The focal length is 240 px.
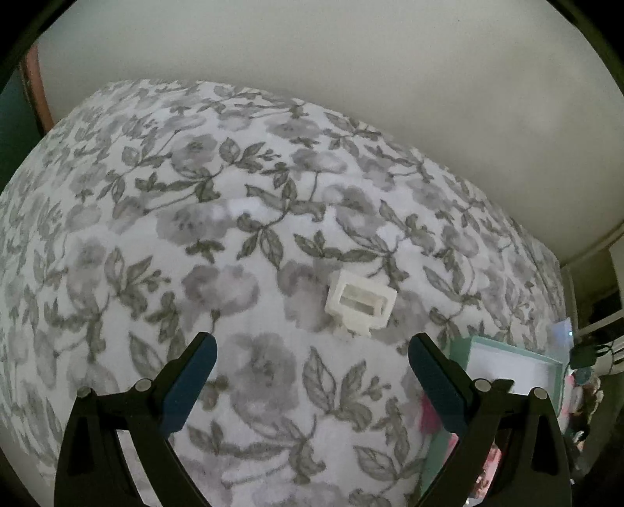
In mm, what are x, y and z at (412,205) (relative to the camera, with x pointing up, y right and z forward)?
(79, 128, 276)

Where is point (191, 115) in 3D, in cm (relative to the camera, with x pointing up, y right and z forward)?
(23.1, -18.1, 27.6)

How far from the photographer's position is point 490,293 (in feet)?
0.811

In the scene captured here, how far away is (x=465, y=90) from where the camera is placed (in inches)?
9.59

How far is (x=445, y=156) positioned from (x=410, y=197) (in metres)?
0.179

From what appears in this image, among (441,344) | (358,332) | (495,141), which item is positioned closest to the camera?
(358,332)

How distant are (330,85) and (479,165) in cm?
30.7

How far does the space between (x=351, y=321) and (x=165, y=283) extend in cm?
16.1

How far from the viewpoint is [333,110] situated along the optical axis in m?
0.353

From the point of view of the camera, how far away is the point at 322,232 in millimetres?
232

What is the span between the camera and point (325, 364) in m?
0.184

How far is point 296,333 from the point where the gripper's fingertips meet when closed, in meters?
0.064

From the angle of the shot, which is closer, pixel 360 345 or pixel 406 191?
pixel 360 345

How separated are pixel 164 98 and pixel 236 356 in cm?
44.1

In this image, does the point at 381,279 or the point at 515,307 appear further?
the point at 515,307

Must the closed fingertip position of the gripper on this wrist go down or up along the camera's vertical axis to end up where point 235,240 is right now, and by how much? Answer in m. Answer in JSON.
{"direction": "up", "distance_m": 0.060}

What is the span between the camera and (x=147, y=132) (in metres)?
0.249

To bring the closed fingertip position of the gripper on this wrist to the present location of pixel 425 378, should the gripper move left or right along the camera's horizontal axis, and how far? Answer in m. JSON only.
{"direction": "right", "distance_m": 0.049}

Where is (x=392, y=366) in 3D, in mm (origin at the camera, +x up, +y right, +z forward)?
(-88, 73, 194)

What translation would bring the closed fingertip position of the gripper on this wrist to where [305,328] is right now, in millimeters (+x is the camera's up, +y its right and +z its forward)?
(-15, -4, 63)

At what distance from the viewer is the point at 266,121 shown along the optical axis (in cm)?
29.1

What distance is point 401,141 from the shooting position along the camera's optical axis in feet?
1.101

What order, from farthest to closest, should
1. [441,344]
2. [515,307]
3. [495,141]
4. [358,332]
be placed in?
[495,141]
[515,307]
[441,344]
[358,332]

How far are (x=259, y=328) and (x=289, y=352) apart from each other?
3.1 centimetres

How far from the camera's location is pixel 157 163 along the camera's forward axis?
0.230m

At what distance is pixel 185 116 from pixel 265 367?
0.359m

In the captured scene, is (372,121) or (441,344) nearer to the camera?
(441,344)
